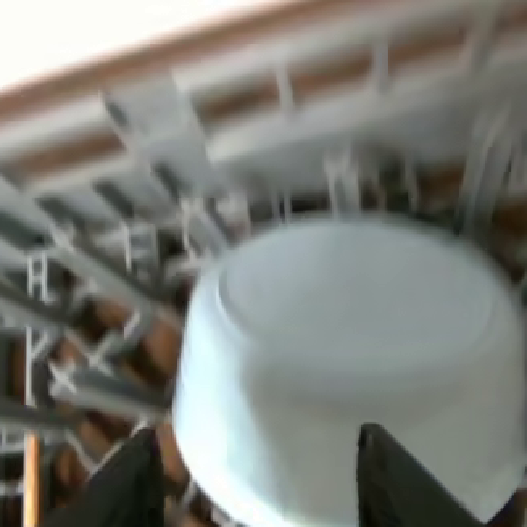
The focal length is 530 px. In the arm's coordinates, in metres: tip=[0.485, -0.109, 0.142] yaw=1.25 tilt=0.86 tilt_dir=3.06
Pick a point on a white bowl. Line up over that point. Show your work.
White bowl: pixel (355, 329)
Going straight down, the gripper lands at: (289, 478)
Offset right in the image ≈ 0.019 m
Offset up in the image ≈ 0.038 m
Image right, in the arm's axes = (cos(yaw), sin(yaw)) = (cos(1.25), sin(1.25)) = (0.315, 0.949)
Image up, in the arm's axes = (-sin(yaw), cos(yaw)) = (-0.949, 0.315)
Move = offset right * image right + offset up * image up = 0.019 * (0.315, 0.949) + 0.038 * (-0.949, 0.315) = (-0.030, 0.030) m
New position = tip + move = (0.485, -0.109) + (-0.030, 0.030) = (0.455, -0.079) m
Length of the move = sqrt((-0.030)^2 + 0.030^2) = 0.042 m
Already lined up (within 0.02 m)? 0.042 >= 0.02, so no
